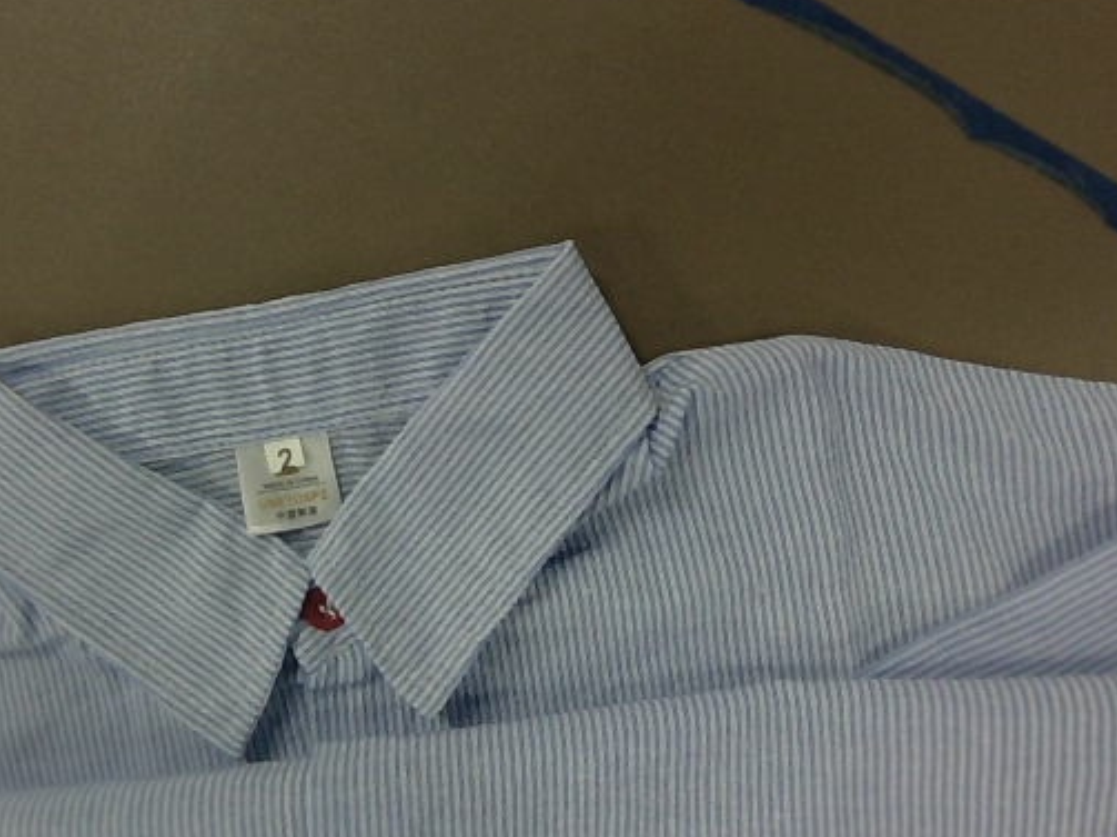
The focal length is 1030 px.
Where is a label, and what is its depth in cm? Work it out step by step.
Location: (287, 474)
Opposite edges: (240, 490), (335, 476)
Size in the image = sqrt((335 - 240)^2 + (490 - 476)^2) = 96 px
Real size: about 2.6 cm
Depth = focal length * real size / size in the image = 1030 * 2.6 / 96 = 27.9 cm
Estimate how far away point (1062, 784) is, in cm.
24.4
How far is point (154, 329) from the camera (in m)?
0.275
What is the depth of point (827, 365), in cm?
26.1
